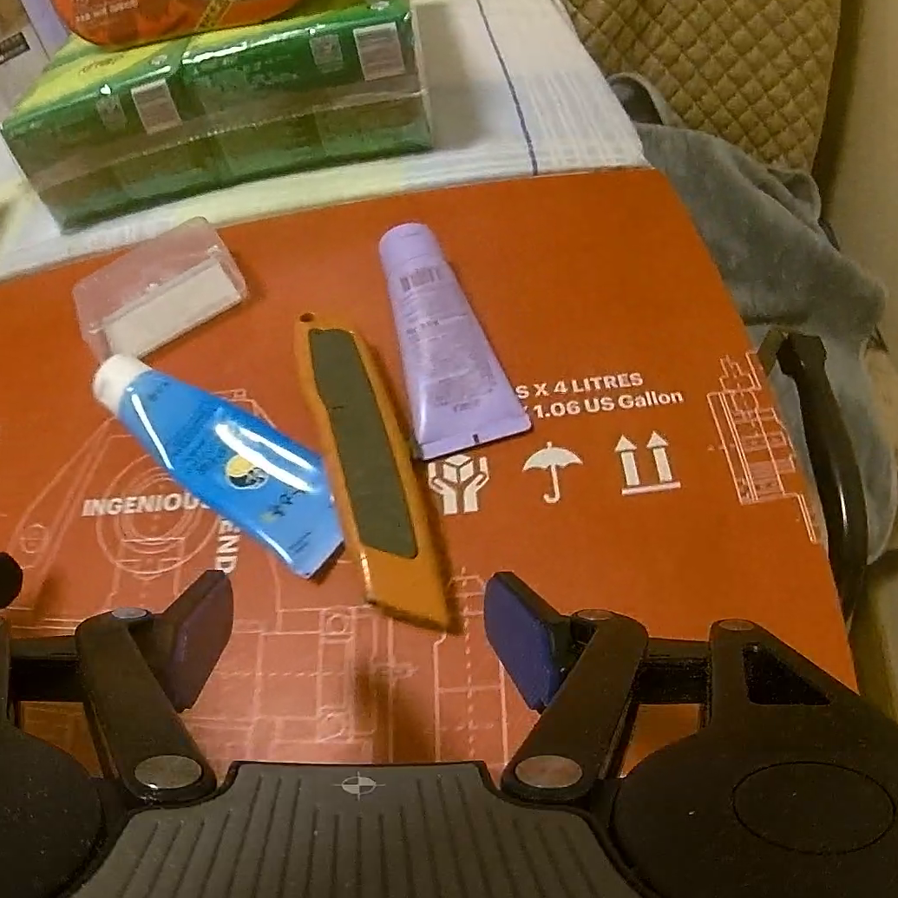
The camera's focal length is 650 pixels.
Prompt: Suppose a robot must pull the green multi-pack, not push it, so it lines up with the image centre. Which side of the green multi-pack should the gripper hold, right or left?
Response: right

Prompt: After rotating the picture half a turn, is the green multi-pack on the right or left of the lilac tube?
Response: right

Prompt: Reading the picture upward from its lower edge, which comes last, the lilac tube or the green multi-pack?
Response: the green multi-pack

Prompt: If a robot used the white cap at x=118, y=380's position as its estimate of where the lilac tube is, which way would that estimate be off in the image, right or left?
Response: left

